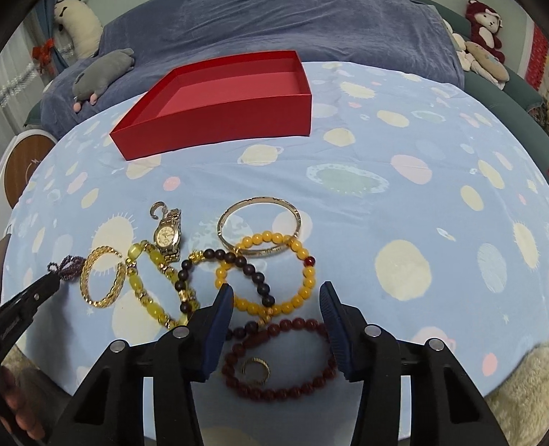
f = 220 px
Give me the difference in range between the spot at pixel (223, 54) and the open red box seen at (218, 114), the first being farther.
around 19.8in
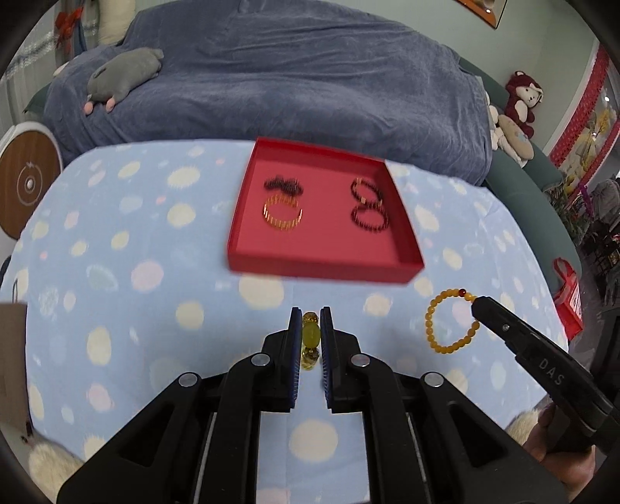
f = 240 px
Give me the difference in range between the red tray seen at (321, 268) and the spot at pixel (309, 424), the first being farther.
around 2.8in
